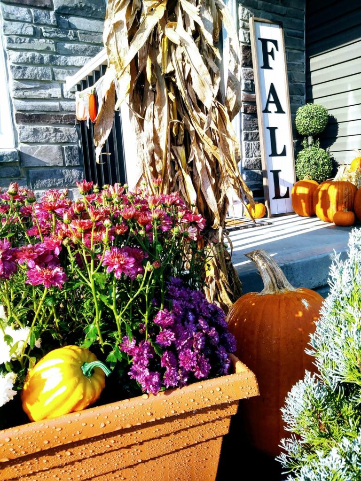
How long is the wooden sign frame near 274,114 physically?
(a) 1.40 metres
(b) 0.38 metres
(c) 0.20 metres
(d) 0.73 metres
a
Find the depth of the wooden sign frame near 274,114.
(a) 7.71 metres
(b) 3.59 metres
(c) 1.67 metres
b
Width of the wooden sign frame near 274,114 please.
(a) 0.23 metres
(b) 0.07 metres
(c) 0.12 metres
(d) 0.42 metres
a
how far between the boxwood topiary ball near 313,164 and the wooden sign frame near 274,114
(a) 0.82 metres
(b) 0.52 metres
b
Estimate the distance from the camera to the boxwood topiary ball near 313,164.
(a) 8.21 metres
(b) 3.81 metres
b
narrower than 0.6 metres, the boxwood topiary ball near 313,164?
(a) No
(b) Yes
b
